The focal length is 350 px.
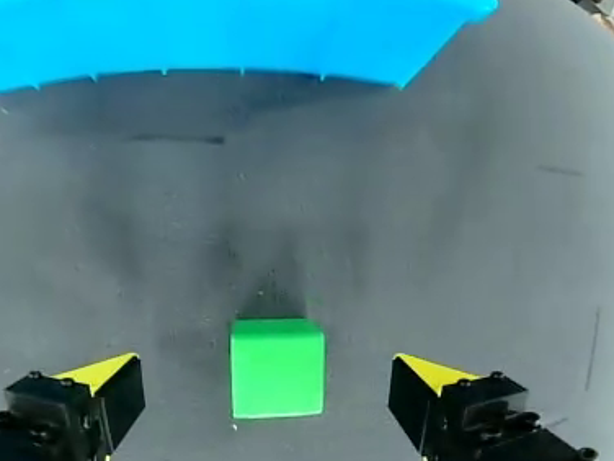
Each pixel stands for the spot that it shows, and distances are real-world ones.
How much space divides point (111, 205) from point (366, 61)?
11.6cm

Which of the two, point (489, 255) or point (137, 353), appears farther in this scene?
point (489, 255)

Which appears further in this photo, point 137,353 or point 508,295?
point 508,295

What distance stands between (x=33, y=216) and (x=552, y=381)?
0.919 ft

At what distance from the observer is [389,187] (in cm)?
14.0

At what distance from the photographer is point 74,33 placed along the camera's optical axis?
8.6cm

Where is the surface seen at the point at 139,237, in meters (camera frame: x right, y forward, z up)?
(-0.064, 0.122, -0.003)

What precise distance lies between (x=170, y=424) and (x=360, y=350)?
0.275ft

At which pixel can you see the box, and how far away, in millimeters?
(201, 23), 97 millimeters

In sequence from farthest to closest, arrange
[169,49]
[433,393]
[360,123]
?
[360,123], [169,49], [433,393]

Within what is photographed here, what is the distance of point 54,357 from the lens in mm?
110

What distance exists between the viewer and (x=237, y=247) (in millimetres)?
128

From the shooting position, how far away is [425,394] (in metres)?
0.086

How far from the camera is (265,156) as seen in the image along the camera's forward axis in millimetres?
132

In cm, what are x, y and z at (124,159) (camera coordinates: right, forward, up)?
(-7.2, 12.3, 2.9)

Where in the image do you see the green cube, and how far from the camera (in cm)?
[276,368], 9.9 cm

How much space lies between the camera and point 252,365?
9.7cm

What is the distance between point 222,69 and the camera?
0.432ft

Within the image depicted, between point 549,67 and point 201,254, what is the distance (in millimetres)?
237
